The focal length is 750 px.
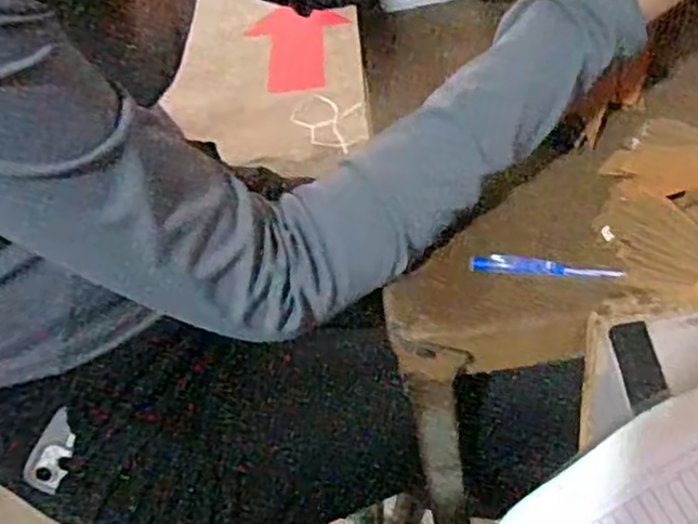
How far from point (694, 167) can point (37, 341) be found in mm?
424

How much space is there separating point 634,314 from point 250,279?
19.9cm

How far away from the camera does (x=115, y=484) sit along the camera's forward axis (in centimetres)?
57.1

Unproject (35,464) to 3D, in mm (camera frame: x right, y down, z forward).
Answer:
(-212, 140, 552)

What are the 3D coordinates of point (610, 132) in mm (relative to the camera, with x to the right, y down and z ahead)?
(178, -88, 489)

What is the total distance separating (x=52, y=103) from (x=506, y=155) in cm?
22.5

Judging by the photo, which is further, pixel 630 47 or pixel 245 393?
pixel 245 393

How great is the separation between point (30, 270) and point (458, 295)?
0.260 m

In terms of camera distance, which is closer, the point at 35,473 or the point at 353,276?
the point at 353,276

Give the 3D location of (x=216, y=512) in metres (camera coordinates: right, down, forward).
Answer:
(-0.100, 0.195, 0.601)

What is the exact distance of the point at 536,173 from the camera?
1.569 feet

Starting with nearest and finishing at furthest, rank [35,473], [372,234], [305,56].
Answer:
[372,234] < [35,473] < [305,56]

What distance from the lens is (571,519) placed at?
1.099ft

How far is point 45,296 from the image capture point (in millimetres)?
500

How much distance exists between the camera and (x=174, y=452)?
584 mm

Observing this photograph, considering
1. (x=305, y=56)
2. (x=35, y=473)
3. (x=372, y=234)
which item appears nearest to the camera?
(x=372, y=234)

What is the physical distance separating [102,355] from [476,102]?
12.31 inches

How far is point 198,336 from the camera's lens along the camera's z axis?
1.864 ft

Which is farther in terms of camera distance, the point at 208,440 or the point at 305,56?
the point at 305,56

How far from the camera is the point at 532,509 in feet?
1.167

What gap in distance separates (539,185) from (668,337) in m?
0.146

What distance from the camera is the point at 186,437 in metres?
0.585

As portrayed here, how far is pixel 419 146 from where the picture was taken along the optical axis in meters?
0.408
